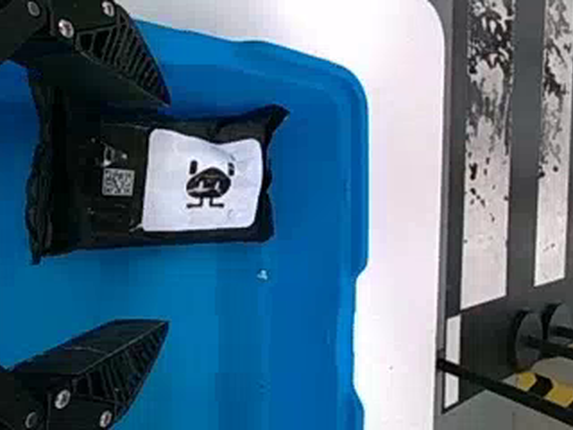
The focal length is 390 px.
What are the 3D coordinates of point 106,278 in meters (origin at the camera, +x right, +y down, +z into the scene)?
(-0.100, 0.036, 0.222)

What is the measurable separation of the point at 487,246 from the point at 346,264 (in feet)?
6.060

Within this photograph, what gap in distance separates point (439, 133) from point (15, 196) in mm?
349

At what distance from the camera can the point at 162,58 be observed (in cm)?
16.6

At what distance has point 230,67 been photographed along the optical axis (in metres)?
0.185

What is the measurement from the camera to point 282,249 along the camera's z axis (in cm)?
26.4

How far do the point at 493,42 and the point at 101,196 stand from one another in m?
2.060

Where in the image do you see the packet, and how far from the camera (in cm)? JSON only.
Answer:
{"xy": [206, 183], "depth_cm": 21.2}

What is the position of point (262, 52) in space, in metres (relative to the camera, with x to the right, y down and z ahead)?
(-0.011, -0.079, 0.188)

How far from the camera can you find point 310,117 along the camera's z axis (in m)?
0.239

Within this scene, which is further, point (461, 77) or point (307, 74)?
point (461, 77)

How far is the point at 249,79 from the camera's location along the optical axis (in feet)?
0.651

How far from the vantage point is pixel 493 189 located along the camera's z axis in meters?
1.817

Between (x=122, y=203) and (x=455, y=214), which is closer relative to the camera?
(x=122, y=203)

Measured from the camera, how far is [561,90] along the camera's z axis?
7.113 ft

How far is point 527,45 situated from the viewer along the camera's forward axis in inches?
75.95

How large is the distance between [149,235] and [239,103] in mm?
89

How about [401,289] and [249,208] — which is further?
[401,289]
